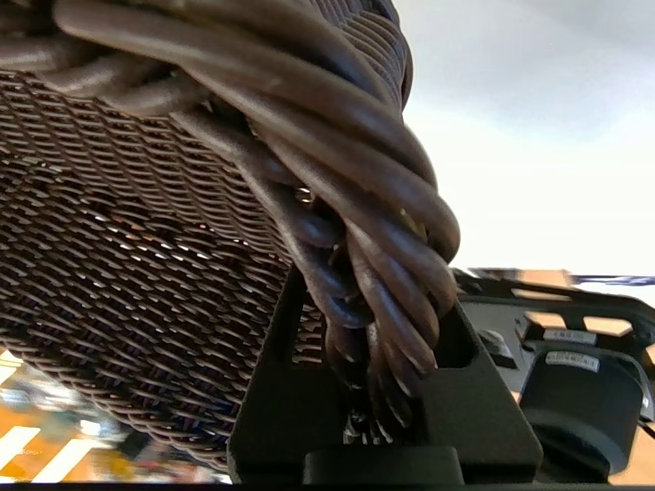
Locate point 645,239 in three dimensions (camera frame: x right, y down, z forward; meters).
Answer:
(0.243, -0.004, 0.342)

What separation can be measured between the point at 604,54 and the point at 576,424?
252mm

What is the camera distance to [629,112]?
294 millimetres

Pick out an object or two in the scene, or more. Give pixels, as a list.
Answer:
- thick rim braid (355, 226)

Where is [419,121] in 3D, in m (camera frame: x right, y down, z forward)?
(0.079, -0.107, 0.381)

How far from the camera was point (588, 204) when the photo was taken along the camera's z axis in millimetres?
350

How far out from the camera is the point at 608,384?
0.335 metres

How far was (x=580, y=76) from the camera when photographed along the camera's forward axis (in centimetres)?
29.5

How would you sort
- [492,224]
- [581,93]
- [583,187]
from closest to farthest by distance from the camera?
[581,93] → [583,187] → [492,224]

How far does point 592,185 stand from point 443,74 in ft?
0.463

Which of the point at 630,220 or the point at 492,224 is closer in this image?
the point at 630,220

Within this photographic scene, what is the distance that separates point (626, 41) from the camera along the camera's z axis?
270mm

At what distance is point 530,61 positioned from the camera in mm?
305

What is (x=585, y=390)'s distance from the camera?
33.3 cm

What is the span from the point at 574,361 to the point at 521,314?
2.05 inches

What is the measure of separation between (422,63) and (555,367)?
26.3 cm

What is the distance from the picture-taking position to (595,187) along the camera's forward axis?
1.110 ft

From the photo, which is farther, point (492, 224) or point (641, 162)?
point (492, 224)
